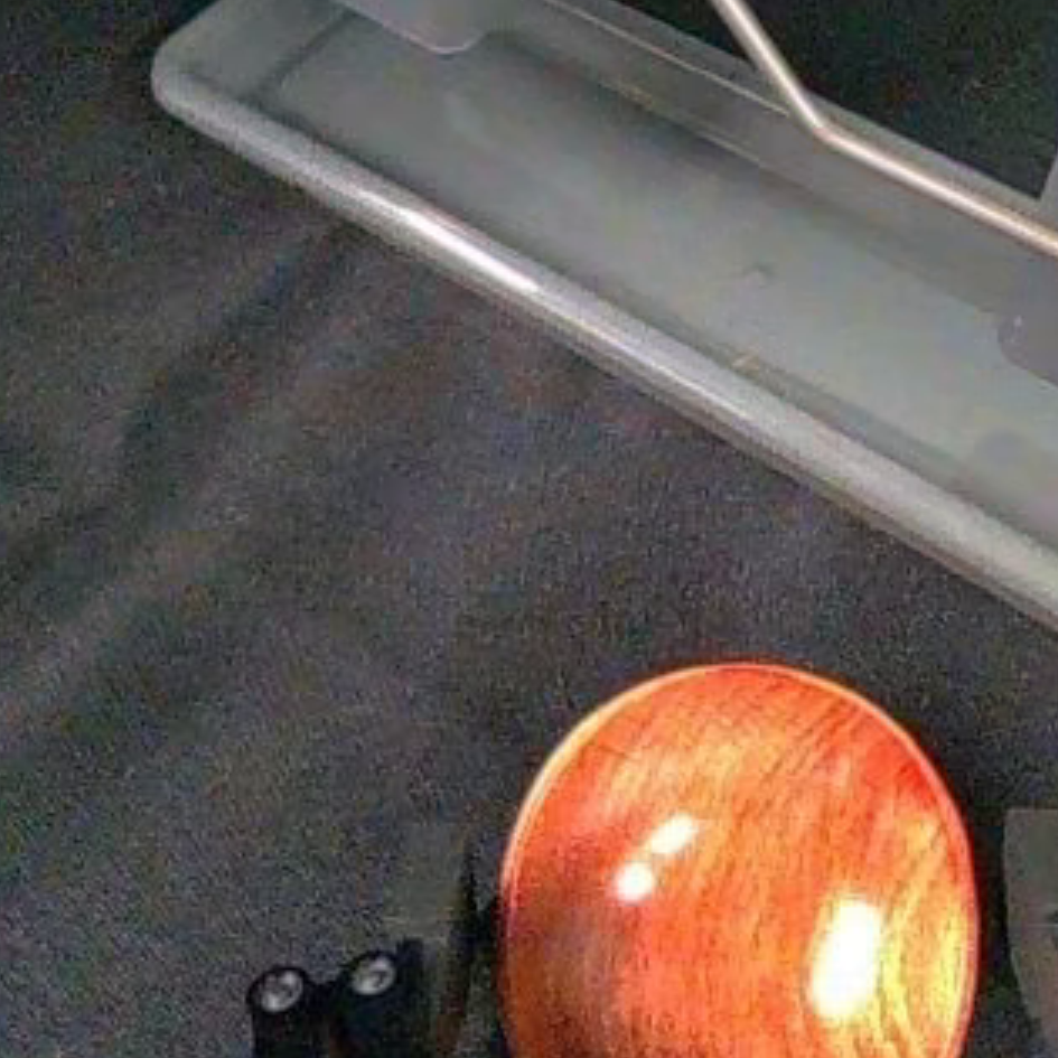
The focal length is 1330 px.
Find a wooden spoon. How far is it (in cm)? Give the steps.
Pixel: (686, 1012)
Edges: (498, 921), (974, 889)
Span in pixels = sqrt((974 - 498)^2 + (921 - 889)^2) = 477 px
Actual span ≈ 6.0 cm
Depth = focal length * actual span / span in pixels = 1330 * 6.0 / 477 = 16.7 cm
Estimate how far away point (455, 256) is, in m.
0.231
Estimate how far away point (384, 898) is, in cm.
18.6
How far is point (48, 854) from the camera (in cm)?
19.0
